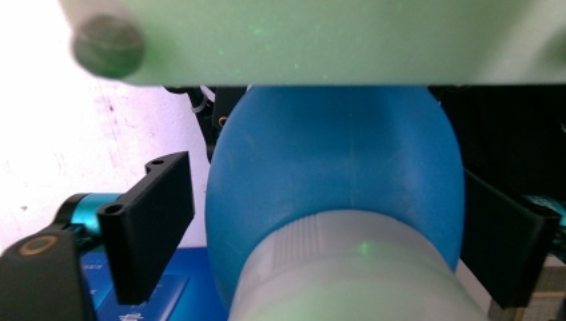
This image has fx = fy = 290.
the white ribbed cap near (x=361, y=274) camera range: 0.05 m
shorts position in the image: can't see any shorts
